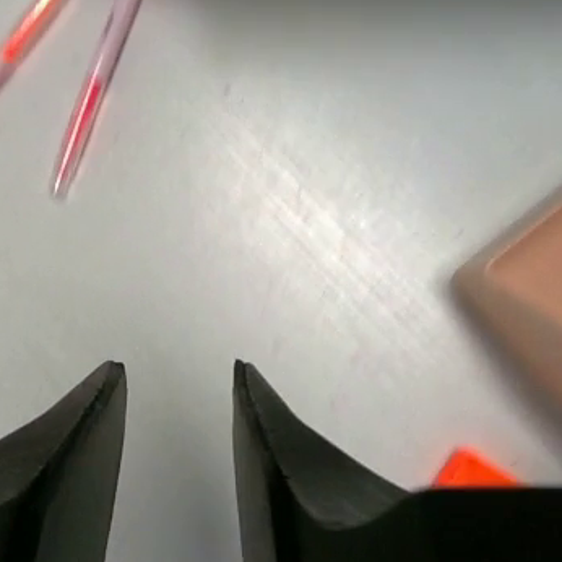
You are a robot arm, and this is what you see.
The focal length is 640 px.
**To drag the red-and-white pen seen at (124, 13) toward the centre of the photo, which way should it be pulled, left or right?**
right

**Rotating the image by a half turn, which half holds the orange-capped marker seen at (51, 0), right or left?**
right

